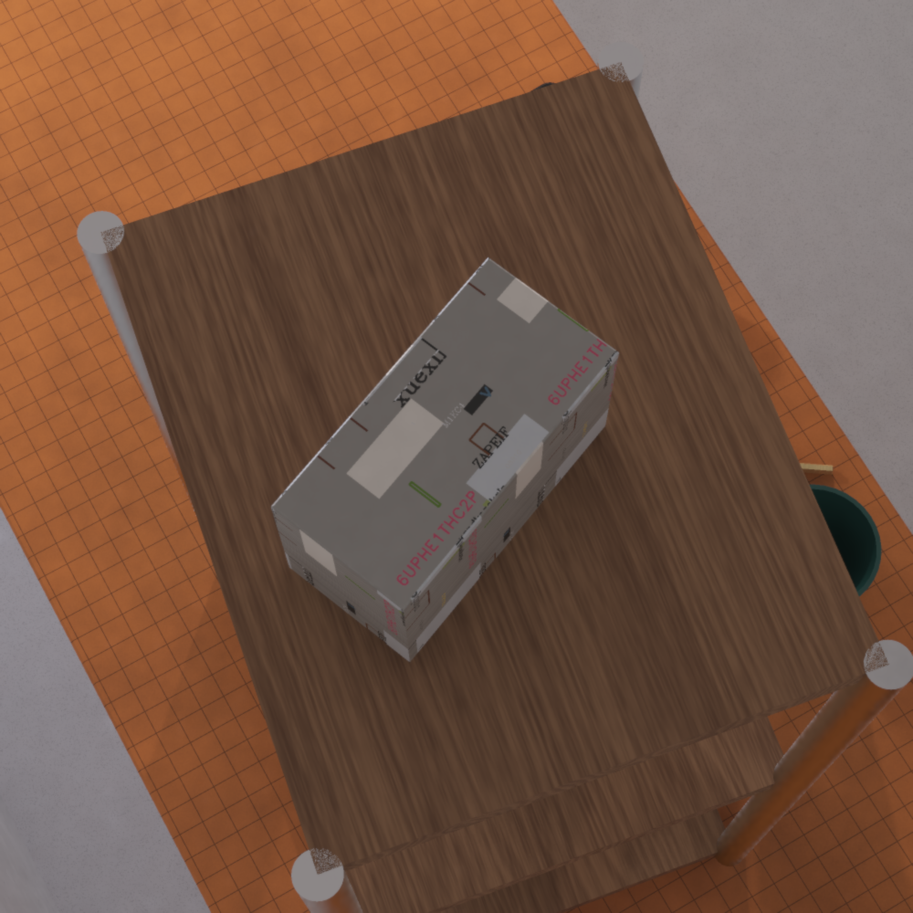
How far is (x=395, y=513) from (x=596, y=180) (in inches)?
8.14

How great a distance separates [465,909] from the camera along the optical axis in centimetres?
123.4

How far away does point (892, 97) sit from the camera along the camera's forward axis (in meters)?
2.20

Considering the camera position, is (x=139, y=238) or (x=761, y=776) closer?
(x=139, y=238)

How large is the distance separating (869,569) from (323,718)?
55.4 centimetres

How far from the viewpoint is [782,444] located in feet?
2.66

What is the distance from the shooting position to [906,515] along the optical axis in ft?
6.70

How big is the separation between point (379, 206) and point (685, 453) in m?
0.17

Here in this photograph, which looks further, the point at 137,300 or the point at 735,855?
the point at 735,855

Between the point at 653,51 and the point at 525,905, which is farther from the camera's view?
the point at 653,51

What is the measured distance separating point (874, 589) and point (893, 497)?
2.472ft

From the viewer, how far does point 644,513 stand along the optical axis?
0.80 meters

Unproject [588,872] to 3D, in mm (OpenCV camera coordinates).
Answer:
(81, 257, 1241)

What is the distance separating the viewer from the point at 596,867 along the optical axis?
4.076ft

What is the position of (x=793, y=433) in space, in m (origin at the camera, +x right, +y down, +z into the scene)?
(0.227, -0.016, 1.353)

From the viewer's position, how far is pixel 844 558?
4.224 feet

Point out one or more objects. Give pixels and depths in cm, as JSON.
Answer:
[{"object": "box", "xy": [446, 458], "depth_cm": 72.4}]

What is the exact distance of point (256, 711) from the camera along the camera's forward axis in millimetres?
1293
